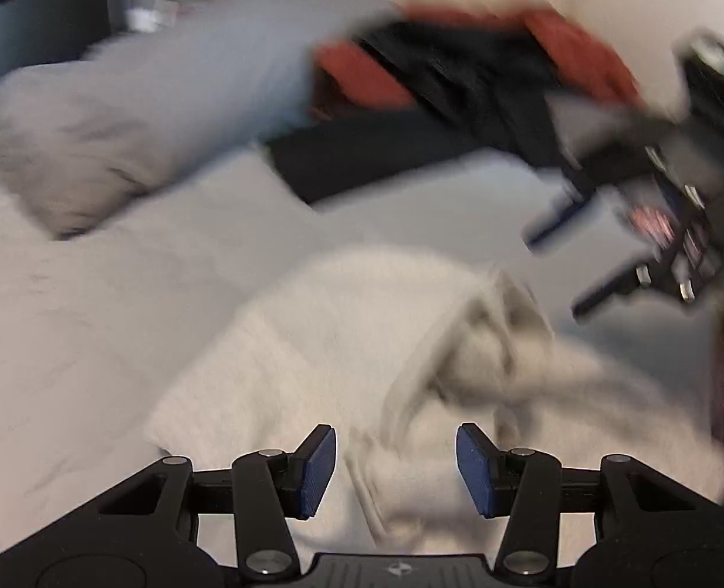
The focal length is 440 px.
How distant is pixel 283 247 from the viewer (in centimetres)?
48.2

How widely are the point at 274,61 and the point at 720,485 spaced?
0.837 m

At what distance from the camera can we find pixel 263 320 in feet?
1.019

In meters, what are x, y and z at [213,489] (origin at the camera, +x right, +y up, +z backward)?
(-0.036, -0.045, -0.091)

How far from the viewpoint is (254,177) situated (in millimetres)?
611

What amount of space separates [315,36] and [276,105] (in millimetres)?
175

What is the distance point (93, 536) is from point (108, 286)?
1.487 ft

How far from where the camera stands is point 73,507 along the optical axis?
24.5cm

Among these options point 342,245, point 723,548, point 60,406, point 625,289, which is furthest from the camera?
point 342,245

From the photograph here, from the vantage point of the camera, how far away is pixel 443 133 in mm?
694

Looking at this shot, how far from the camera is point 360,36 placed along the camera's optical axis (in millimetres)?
732

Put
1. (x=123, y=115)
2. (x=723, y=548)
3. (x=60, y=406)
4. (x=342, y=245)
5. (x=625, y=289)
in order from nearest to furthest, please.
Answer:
1. (x=723, y=548)
2. (x=625, y=289)
3. (x=60, y=406)
4. (x=342, y=245)
5. (x=123, y=115)

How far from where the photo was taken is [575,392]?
0.302 meters

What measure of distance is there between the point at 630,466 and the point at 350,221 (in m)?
0.460

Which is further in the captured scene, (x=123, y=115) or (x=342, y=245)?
(x=123, y=115)

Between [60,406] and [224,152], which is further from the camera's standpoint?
[224,152]

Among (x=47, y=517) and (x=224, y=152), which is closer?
(x=47, y=517)

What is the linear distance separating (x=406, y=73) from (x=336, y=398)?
0.675 meters

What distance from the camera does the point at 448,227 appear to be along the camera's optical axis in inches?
20.06

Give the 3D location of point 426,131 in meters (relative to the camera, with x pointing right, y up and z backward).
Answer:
(0.102, 0.271, -0.690)

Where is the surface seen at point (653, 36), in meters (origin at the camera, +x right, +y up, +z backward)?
(0.650, 0.621, -0.717)

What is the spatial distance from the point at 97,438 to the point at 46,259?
0.331 metres

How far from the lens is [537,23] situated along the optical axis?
66.8cm
